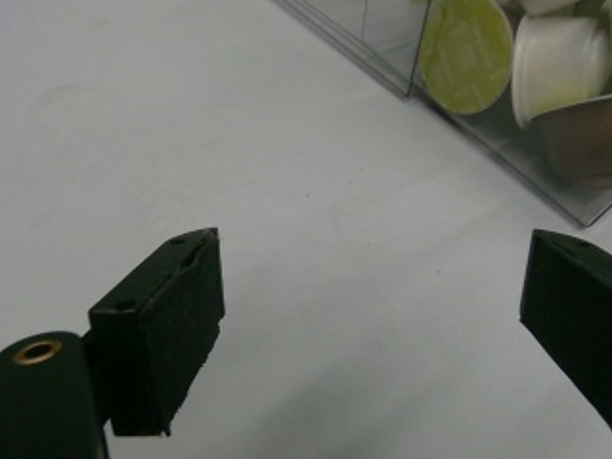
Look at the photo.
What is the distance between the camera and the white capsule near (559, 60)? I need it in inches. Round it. 9 inches from the camera.
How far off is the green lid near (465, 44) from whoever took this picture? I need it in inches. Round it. 10 inches, roughly.
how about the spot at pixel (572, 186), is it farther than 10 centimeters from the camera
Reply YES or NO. YES
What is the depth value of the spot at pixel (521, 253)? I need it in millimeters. Close to 237 millimeters.
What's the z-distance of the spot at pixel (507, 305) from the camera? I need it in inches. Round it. Approximately 9 inches.
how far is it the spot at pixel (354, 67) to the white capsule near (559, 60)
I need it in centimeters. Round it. They're about 16 centimeters apart.
